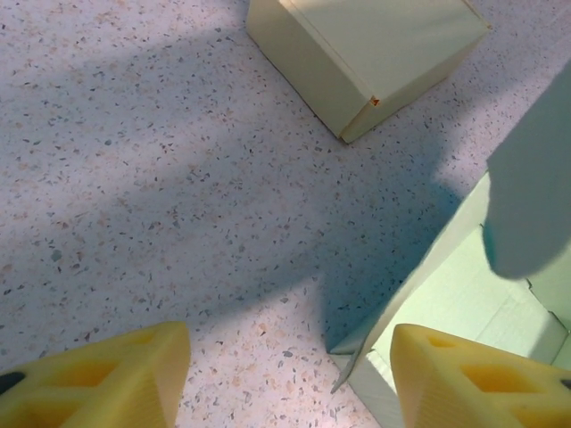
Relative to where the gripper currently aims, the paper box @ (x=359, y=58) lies four centimetres to the right and six centimetres up.
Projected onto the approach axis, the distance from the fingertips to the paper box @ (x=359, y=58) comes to sixteen centimetres.
